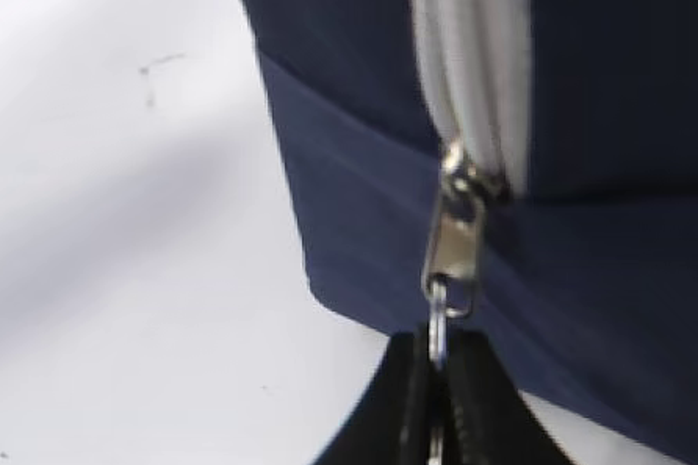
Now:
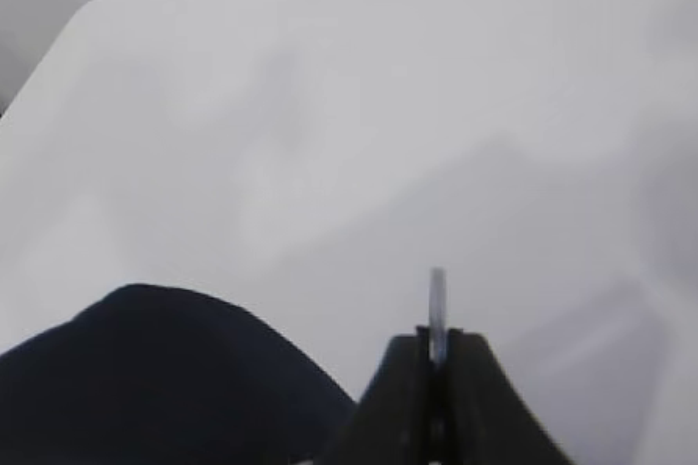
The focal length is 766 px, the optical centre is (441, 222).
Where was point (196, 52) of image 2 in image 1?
out of view
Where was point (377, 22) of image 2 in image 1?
out of view
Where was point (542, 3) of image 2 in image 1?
out of view
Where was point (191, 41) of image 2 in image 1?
out of view
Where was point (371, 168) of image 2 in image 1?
out of view
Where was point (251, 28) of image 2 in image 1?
out of view
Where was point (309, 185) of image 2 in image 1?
out of view
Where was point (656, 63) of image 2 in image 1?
out of view
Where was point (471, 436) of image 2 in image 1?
on the gripper
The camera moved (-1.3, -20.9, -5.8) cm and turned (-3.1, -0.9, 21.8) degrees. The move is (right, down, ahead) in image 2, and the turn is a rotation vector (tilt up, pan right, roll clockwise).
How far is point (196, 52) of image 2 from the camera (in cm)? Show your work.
Match in image 1: out of view, so can't triangulate
Estimated depth ≈ 61.8 cm
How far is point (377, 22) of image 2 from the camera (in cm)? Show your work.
Match in image 1: out of view, so can't triangulate
Estimated depth ≈ 53.7 cm
